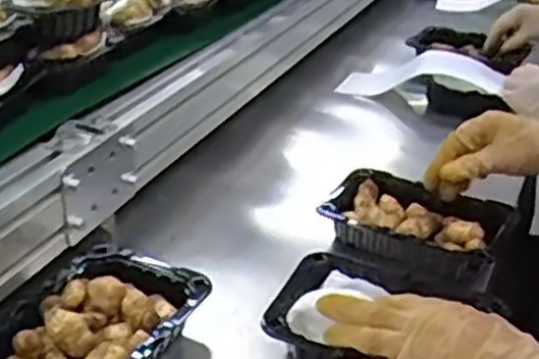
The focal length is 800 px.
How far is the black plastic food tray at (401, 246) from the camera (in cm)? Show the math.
Edge pixels: (315, 209), (494, 258)
True size ≈ 19.3 cm
Apparent size = √((494 - 315)² + (258 - 209)²) = 186 px
Depth = focal length × true size / apparent size = 800 × 19.3 / 186 = 83.0 cm
